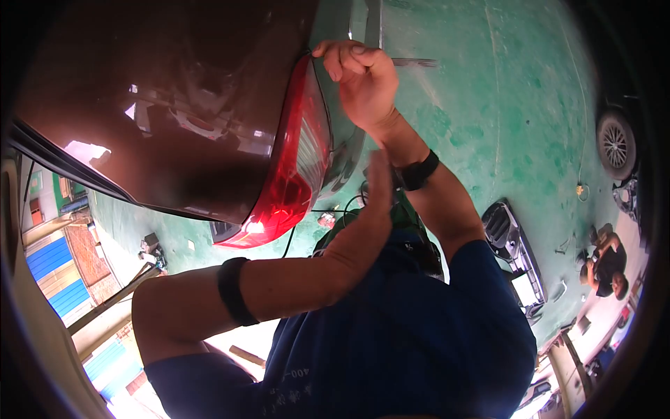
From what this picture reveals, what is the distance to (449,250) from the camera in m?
0.283

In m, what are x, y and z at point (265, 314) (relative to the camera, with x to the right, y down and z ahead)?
(-0.062, 0.115, 0.185)

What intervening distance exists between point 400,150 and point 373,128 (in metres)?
0.045

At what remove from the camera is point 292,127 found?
26.8 centimetres

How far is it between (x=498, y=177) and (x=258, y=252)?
1846 mm

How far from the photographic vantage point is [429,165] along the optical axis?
0.266 m

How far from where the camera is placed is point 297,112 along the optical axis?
0.882 ft

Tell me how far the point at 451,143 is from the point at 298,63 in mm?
1208

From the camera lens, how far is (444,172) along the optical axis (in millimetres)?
266

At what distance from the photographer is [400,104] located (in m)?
1.150

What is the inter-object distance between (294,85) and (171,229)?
7.991 feet

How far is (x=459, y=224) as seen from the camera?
0.270m

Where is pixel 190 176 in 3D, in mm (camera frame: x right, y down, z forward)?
(-141, -23, 189)

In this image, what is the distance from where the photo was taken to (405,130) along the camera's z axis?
0.251 metres

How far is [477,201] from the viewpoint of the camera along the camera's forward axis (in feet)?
3.772

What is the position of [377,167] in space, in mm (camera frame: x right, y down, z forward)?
(54, -34, 227)
